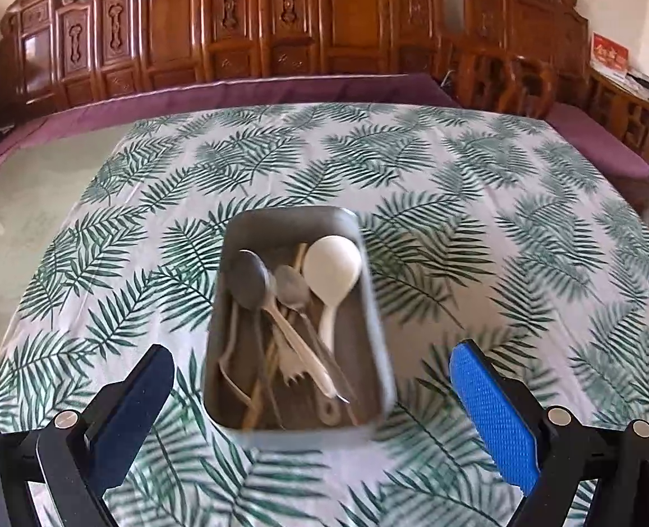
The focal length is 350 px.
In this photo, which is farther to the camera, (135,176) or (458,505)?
(135,176)

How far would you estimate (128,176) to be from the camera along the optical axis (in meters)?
0.466

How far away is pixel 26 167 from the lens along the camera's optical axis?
0.522 metres

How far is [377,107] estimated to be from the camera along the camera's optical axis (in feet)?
2.093

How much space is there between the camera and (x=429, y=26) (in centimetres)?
105.0

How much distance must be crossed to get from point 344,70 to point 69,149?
0.979m

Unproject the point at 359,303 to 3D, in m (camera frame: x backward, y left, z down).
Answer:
(-0.313, -0.032, 0.037)

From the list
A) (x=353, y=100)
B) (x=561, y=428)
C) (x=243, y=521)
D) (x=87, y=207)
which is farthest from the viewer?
(x=353, y=100)

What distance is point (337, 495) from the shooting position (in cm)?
20.0

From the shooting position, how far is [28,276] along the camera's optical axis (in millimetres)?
319

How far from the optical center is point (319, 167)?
0.475 metres

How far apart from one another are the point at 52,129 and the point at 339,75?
43.85 inches

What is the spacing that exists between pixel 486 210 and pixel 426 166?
0.118 m

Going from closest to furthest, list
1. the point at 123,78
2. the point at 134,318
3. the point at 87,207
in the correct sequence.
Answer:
1. the point at 134,318
2. the point at 87,207
3. the point at 123,78

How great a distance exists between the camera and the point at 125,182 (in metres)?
0.455

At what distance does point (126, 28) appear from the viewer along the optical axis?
37.80 inches

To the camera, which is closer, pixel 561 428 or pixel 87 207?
pixel 561 428

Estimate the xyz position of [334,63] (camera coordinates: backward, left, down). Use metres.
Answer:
(-1.125, -0.043, -0.741)

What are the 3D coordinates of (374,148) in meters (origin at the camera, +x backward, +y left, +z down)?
(-0.514, -0.080, -0.178)

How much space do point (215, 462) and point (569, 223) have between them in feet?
1.692

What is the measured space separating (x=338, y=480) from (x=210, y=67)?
1.335 meters

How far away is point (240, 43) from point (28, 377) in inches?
48.82

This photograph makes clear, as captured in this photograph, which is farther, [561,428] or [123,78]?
[123,78]
